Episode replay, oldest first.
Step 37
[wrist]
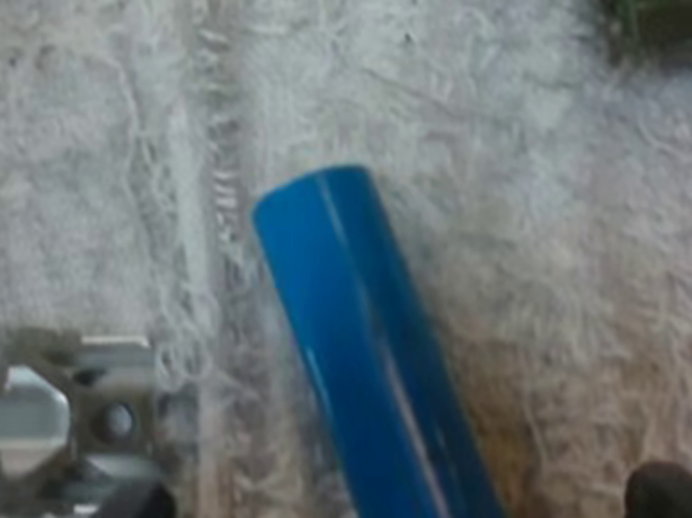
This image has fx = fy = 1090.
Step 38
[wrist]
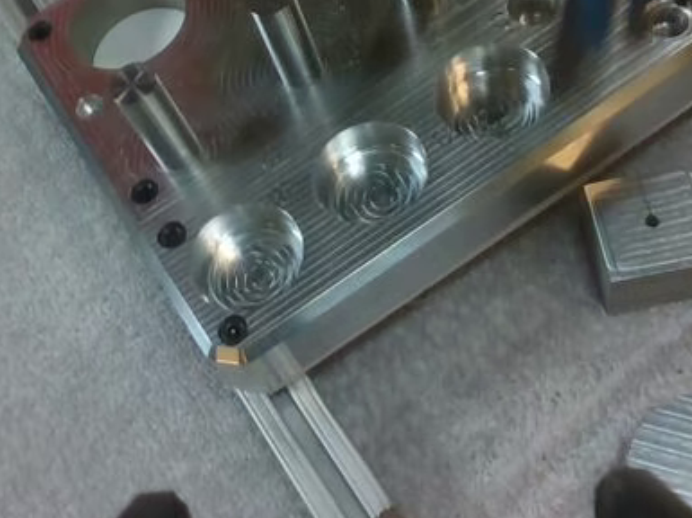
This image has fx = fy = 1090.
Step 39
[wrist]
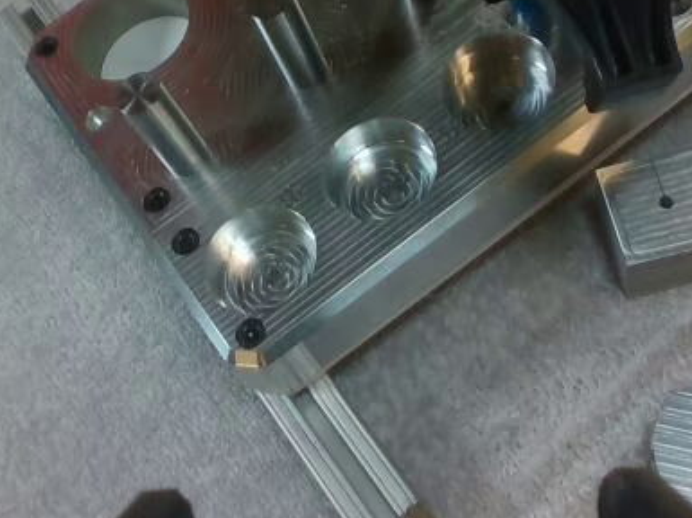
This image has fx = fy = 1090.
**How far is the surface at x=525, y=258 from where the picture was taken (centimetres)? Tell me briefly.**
Around 41.4 cm.

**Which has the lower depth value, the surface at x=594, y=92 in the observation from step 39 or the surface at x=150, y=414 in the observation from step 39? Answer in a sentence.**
The surface at x=594, y=92 in the observation from step 39 is in front.

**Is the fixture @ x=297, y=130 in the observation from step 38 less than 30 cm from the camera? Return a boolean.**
False

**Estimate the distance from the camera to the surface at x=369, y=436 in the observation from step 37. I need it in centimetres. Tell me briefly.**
14.0 cm or so.

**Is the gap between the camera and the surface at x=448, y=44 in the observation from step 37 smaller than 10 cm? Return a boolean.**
False

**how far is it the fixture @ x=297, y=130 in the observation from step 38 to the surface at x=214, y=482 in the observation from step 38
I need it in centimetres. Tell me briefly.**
~13.2 cm

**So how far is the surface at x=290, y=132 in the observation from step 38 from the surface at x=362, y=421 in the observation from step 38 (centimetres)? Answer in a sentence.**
I'd say 10.9 cm.

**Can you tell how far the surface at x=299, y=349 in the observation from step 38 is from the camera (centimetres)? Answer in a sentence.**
The camera is 37.7 cm from the surface at x=299, y=349 in the observation from step 38.

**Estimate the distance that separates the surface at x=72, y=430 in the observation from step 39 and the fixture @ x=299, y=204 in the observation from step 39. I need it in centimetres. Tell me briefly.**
Around 13.5 cm, point to point.

